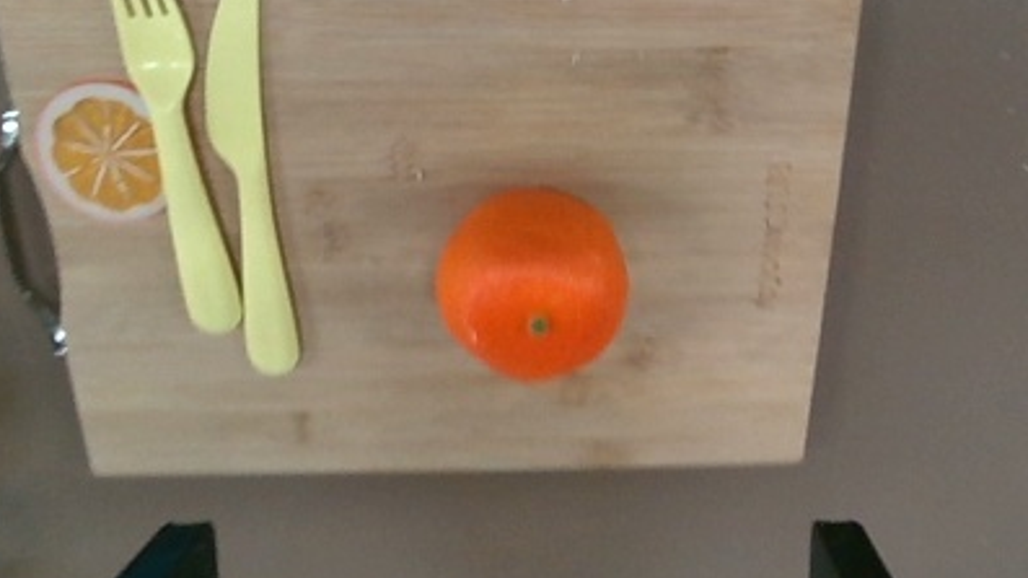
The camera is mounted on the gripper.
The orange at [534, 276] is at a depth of 37.1 cm.
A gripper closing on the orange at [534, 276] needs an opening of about 7.1 cm.
